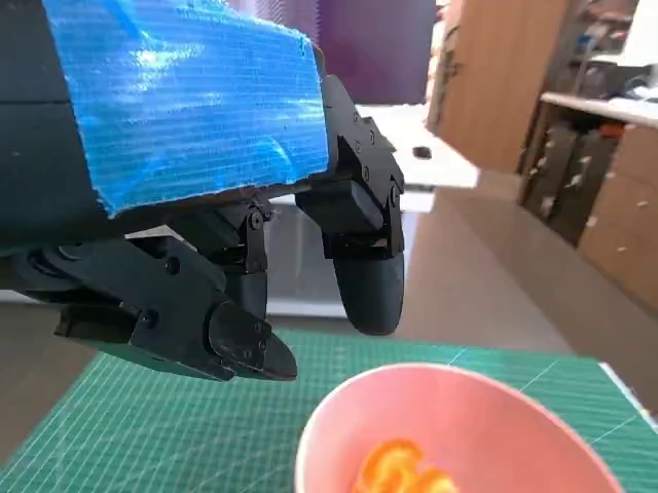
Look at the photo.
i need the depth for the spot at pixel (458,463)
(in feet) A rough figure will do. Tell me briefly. The spot at pixel (458,463) appears at a camera distance of 1 ft.
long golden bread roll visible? no
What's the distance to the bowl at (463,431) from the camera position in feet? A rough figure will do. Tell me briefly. The depth of the bowl at (463,431) is 1 ft.
